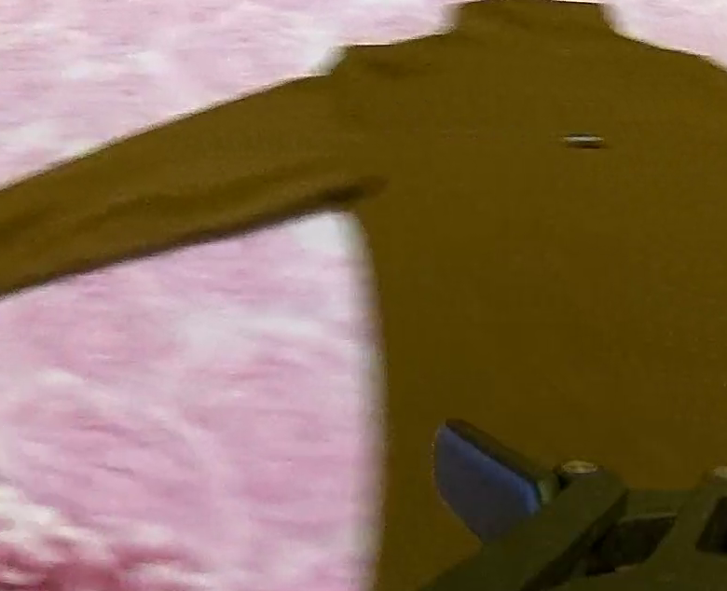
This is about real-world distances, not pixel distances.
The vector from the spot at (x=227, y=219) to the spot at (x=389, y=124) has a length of 16.1 centimetres.
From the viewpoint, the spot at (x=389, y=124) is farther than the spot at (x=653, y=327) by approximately 8.1 centimetres.
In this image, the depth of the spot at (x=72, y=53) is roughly 60.4 centimetres.
